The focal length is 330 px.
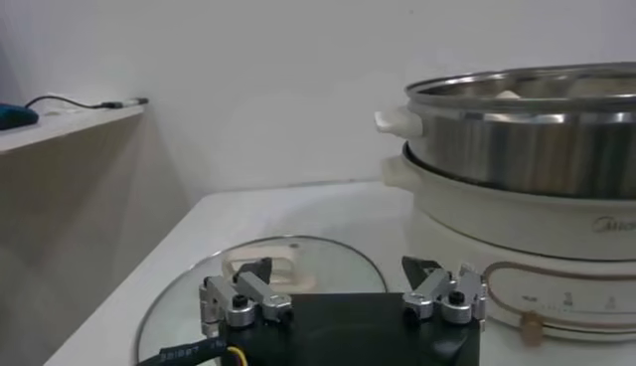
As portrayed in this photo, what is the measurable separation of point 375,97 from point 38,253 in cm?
91.0

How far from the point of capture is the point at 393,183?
0.37 m

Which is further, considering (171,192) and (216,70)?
(171,192)

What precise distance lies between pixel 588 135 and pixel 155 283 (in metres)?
0.50

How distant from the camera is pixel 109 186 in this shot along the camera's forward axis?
74.6 centimetres

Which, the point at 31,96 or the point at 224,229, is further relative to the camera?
the point at 31,96

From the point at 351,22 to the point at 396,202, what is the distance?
1.130ft

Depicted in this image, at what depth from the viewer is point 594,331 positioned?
273 millimetres

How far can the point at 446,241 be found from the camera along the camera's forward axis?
1.097ft

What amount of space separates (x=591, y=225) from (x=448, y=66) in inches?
18.44

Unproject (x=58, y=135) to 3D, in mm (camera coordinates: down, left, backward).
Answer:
(-74, 386, -474)

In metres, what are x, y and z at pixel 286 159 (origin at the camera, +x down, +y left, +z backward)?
(-0.058, 0.075, -0.712)

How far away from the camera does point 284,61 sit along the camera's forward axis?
25.05 inches

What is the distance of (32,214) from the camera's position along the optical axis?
77.6 cm

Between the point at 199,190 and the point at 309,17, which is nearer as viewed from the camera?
the point at 309,17

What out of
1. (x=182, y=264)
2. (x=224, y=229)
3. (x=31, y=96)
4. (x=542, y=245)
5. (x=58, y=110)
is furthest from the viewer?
(x=31, y=96)

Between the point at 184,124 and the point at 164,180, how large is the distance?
142mm

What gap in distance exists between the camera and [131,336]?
0.36m

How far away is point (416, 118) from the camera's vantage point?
328mm

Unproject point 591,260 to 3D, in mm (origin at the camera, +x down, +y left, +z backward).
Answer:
(59, -215, -256)

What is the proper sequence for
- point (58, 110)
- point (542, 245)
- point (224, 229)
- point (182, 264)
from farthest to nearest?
point (58, 110) > point (224, 229) > point (182, 264) > point (542, 245)

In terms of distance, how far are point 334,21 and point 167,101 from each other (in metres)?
0.37

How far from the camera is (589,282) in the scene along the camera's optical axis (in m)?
0.26
